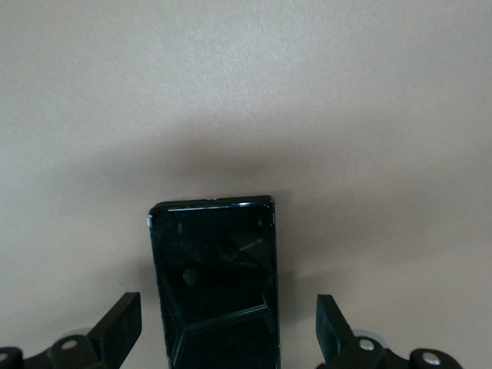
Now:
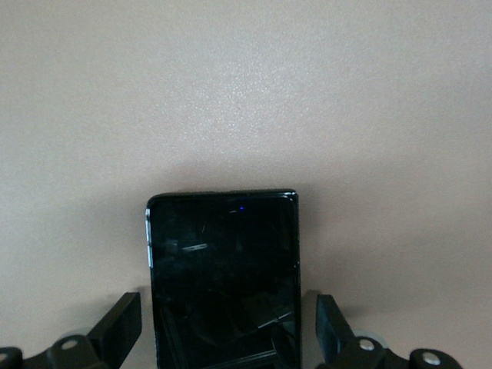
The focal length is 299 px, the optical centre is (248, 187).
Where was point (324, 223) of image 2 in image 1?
[295, 221]
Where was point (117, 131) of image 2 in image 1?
[116, 150]
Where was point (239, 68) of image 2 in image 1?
[221, 93]
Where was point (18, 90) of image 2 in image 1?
[24, 116]
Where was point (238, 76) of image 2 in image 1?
[220, 100]
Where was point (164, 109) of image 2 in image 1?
[157, 130]
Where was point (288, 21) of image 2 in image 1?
[263, 49]
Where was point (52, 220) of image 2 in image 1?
[66, 226]
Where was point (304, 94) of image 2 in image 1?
[278, 115]
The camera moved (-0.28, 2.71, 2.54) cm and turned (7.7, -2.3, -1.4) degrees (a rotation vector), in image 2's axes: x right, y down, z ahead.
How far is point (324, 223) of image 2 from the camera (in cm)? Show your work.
Same point in image 1: (295, 221)
Lens distortion: small
With the camera's turn undone = (295, 221) rotated by (-7.7, 2.3, 1.4) degrees = (307, 264)
Parallax in y = 264 - 223 = 41 px
Pixels from centre = 264 - 187 = 77 px
Depth = (focal length * move down - pixels from centre * move ahead) / parallax = (299 * 2.71 - 77 * 2.54) / 41 = (810.29 - 195.58) / 41 = 614.71 / 41 = 15.0 cm
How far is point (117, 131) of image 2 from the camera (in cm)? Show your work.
Same point in image 1: (116, 150)
Lens distortion: small
With the camera's turn undone = (116, 150) rotated by (-7.7, 2.3, 1.4) degrees = (132, 188)
Parallax in y = 188 - 131 = 57 px
Pixels from centre = 188 - 187 = 1 px
Depth = (focal length * move down - pixels from centre * move ahead) / parallax = (299 * 2.71 - 1 * 2.54) / 57 = (810.29 - 2.54) / 57 = 807.75 / 57 = 14.2 cm
